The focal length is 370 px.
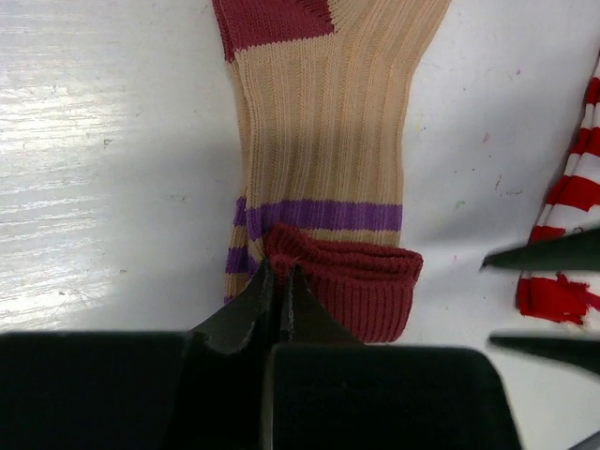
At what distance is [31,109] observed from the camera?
120mm

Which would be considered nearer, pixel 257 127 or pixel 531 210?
pixel 257 127

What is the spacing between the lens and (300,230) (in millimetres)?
155

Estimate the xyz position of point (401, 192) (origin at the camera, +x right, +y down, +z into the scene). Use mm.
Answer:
(49, -16, 173)

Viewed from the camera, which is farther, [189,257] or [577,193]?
[577,193]

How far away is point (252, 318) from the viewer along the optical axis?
89mm

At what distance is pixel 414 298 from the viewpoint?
19.8cm

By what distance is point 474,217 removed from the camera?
206 millimetres

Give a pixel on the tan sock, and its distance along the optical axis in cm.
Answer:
(323, 131), 15.3 cm

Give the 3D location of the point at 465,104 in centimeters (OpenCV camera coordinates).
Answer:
(8.7, -6.4, 18.9)

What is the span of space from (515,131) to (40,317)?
0.807ft

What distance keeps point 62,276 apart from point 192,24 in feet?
0.339

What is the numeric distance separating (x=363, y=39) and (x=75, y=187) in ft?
0.413

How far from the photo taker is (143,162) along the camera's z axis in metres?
0.136

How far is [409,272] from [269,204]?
66 millimetres

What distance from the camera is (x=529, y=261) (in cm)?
12.0

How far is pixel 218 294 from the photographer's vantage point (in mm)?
156
